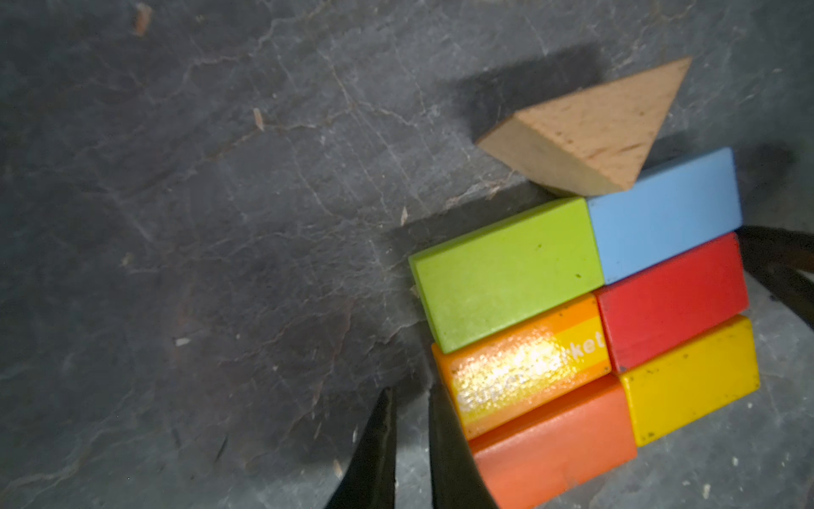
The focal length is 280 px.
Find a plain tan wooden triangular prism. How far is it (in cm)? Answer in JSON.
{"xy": [586, 141], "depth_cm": 7.9}
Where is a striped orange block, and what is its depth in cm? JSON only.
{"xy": [523, 369], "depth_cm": 9.6}
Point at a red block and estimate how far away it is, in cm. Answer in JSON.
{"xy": [674, 300], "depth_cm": 10.3}
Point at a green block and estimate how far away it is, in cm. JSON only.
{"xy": [506, 272], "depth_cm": 9.2}
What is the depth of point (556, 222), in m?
0.093
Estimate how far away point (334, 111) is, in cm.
9.3
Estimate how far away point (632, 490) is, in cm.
12.4
